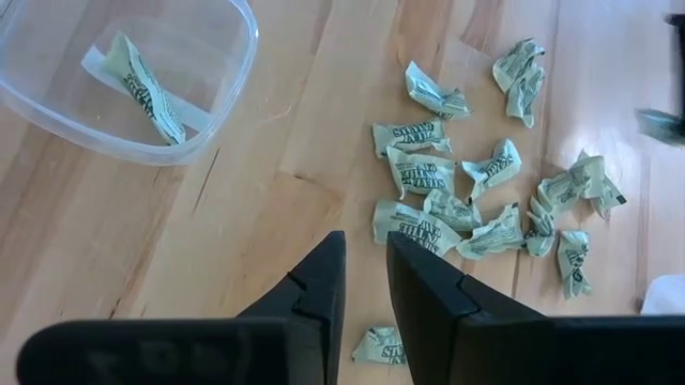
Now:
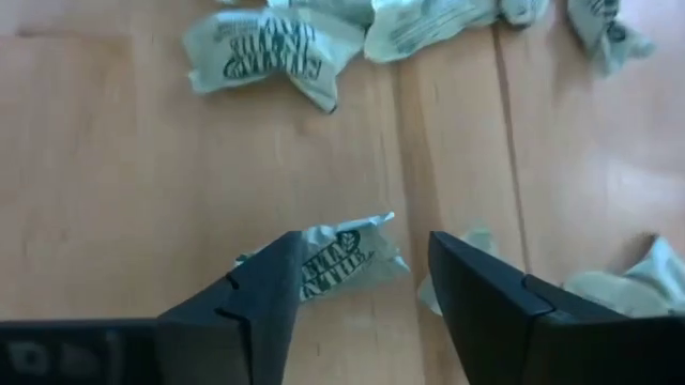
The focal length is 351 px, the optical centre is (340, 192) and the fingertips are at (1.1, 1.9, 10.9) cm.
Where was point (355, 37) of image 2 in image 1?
[456, 240]
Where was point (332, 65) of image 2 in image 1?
[442, 251]
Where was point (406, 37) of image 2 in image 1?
[478, 244]
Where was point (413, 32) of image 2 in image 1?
[482, 243]
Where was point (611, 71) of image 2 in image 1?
[570, 297]
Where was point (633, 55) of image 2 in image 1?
[583, 292]
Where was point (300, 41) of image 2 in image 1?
[434, 237]
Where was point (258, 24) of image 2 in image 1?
[418, 221]
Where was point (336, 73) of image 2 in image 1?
[442, 254]
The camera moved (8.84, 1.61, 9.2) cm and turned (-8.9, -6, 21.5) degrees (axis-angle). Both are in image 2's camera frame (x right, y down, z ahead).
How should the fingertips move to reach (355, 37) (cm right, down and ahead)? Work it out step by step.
Match in image 1: (456, 240)
Lens distortion: small
With the camera's turn undone = (456, 240) rotated by (8.9, 6, -21.5) degrees = (497, 133)
Disparity in x = 497 − 355 = 142 px
Pixels from centre = 497 − 340 = 157 px
Depth = (focal length × move right − pixels from centre × move ahead) / disparity = (351 × 8.84 − 157 × 9.2) / 142 = (3102.84 − 1444.4) / 142 = 1658.44 / 142 = 11.7 cm
Right of the camera = (x − centre x) × depth / focal length = (355 − 340) × 11.7 / 351 = 0.5 cm
Down from the camera = (y − centre y) × depth / focal length = (37 − 192) × 11.7 / 351 = -5.2 cm
Offset = (right, down, depth) − fingertips = (0.5, -5.2, 11.7) − (1.1, 1.9, 10.9) = (-0.6, -7.1, 0.8) cm
Would the fingertips close on that exact spot? no
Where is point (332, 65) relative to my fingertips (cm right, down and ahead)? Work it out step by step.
Match in image 1: (442, 251)
Lens distortion: small
With the camera's turn undone = (442, 251) rotated by (8.9, 6, -21.5) degrees = (487, 149)
Disparity in x = 487 − 332 = 155 px
Pixels from centre = 487 − 340 = 147 px
Depth = (focal length × move right − pixels from centre × move ahead) / disparity = (351 × 8.84 − 147 × 9.2) / 155 = (3102.84 − 1352.4) / 155 = 1750.44 / 155 = 11.3 cm
Right of the camera = (x − centre x) × depth / focal length = (332 − 340) × 11.3 / 351 = -0.3 cm
Down from the camera = (y − centre y) × depth / focal length = (65 − 192) × 11.3 / 351 = -4.1 cm
Offset = (right, down, depth) − fingertips = (-0.3, -4.1, 11.3) − (1.1, 1.9, 10.9) = (-1.4, -6.0, 0.4) cm
Would the fingertips close on that exact spot? no
